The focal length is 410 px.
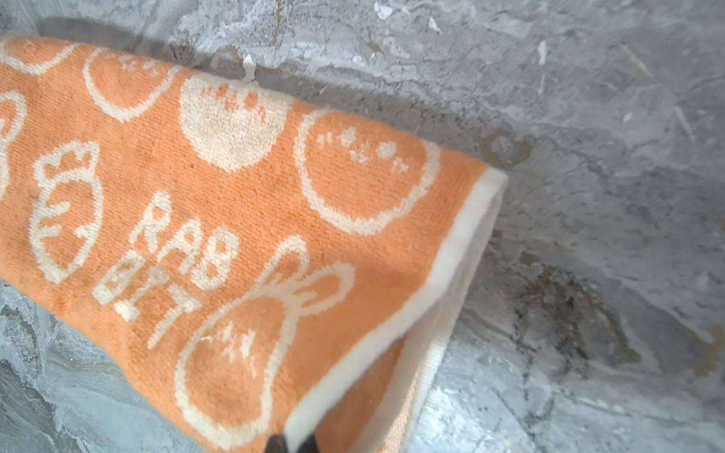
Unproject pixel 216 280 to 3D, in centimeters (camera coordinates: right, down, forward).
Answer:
(-5.5, 1.9, 14.4)

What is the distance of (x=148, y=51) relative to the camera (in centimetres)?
18.4

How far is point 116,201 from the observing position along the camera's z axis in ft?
0.526

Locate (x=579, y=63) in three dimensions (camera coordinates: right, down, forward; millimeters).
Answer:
(63, -46, 134)

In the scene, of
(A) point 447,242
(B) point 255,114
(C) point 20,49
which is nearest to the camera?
(A) point 447,242

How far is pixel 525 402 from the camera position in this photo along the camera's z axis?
0.145 metres

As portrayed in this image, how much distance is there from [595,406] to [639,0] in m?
0.112

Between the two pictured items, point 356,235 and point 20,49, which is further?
point 20,49

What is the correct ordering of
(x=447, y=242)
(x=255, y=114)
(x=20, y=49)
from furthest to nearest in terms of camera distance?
1. (x=20, y=49)
2. (x=255, y=114)
3. (x=447, y=242)

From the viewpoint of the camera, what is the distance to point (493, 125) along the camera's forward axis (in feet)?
0.465

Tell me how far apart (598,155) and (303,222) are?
0.091 metres

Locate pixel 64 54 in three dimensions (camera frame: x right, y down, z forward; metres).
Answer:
(-0.142, -0.077, 0.171)

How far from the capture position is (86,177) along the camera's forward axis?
0.164 m

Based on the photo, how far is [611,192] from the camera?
0.134 meters

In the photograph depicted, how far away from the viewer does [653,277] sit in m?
0.133

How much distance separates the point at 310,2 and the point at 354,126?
0.190ft

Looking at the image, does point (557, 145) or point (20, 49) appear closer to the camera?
point (557, 145)

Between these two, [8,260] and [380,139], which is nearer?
[380,139]

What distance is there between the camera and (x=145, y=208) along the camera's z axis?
15.7cm

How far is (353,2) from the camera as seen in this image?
0.153 metres

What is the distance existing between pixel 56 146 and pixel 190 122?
7.5 centimetres

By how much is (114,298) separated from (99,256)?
2.3 centimetres

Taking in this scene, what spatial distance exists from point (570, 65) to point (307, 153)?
83 mm
